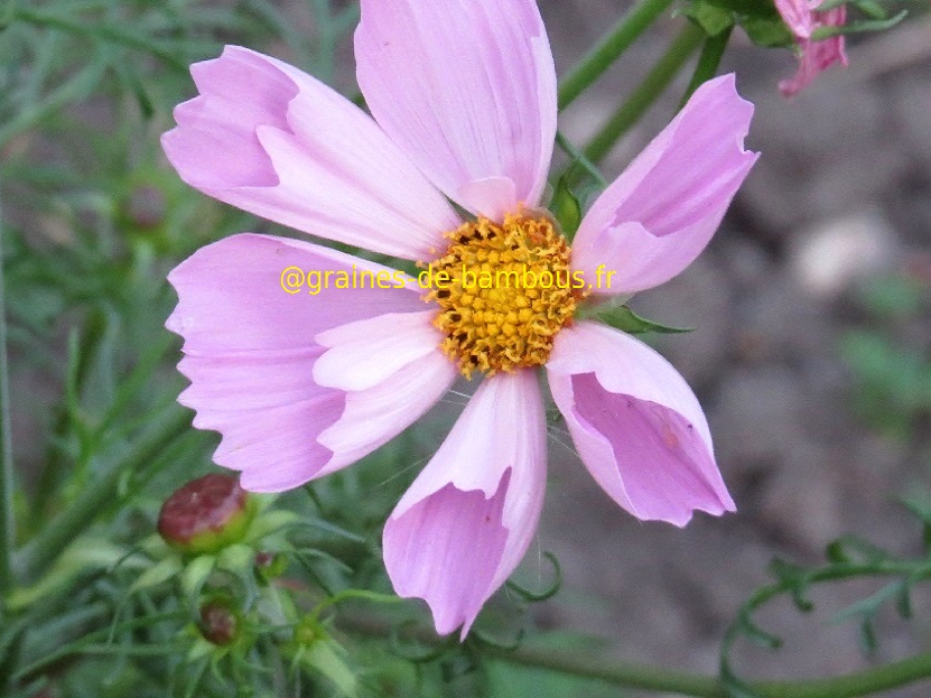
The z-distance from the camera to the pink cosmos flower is 0.25 meters.
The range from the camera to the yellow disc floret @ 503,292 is 0.24 meters.
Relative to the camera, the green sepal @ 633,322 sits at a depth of 0.23 meters.
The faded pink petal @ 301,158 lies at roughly 0.24 meters from the camera.
